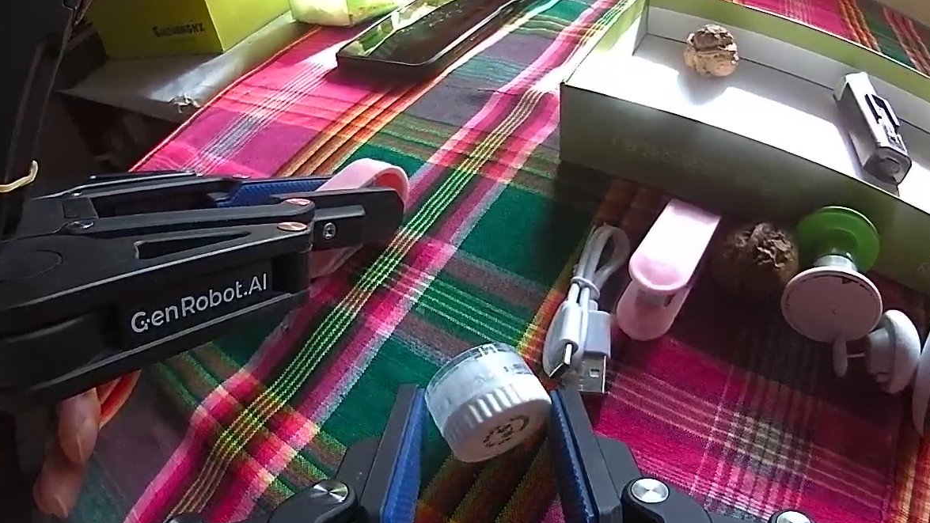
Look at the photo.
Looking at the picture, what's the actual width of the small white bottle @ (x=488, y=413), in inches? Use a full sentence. The small white bottle @ (x=488, y=413) measures 1.0 in across.
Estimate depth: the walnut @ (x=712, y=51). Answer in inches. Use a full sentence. The distance between the lens and the walnut @ (x=712, y=51) is 8.2 in.
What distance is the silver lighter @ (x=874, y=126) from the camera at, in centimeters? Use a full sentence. Along the camera's viewing axis, the silver lighter @ (x=874, y=126) is 16.7 cm out.
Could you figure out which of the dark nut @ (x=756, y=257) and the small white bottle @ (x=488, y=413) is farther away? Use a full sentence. Between the small white bottle @ (x=488, y=413) and the dark nut @ (x=756, y=257), the one that lies farther from the camera is the dark nut.
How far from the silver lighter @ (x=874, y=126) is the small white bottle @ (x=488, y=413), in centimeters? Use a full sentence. The distance separating the small white bottle @ (x=488, y=413) and the silver lighter @ (x=874, y=126) is roughly 22.0 cm.
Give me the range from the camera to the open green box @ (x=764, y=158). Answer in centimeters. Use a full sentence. The camera is separated from the open green box @ (x=764, y=158) by 14.0 cm.
